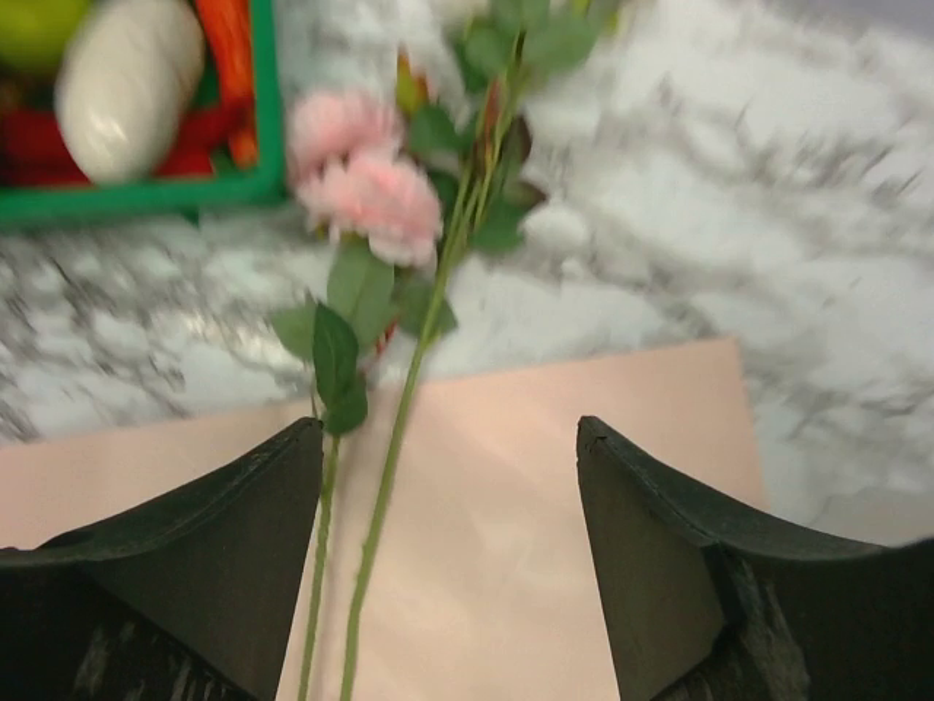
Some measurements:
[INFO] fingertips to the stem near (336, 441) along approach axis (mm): 85
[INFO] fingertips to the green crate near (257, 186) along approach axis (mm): 165
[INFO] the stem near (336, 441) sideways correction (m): left: 0.067
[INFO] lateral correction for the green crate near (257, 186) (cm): left: 9.8
